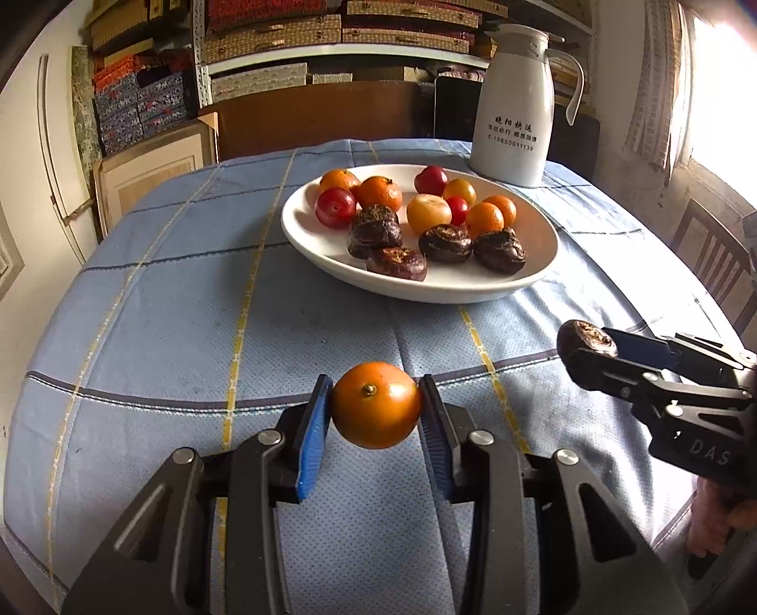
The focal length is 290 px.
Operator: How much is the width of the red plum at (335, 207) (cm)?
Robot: 3.8 cm
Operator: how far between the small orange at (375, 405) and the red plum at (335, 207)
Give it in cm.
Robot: 19.2 cm
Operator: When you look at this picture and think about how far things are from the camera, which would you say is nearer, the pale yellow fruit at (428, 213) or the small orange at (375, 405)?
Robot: the small orange
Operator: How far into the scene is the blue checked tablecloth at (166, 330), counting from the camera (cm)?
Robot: 18.5 cm
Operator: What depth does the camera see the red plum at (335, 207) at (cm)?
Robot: 24.3 cm
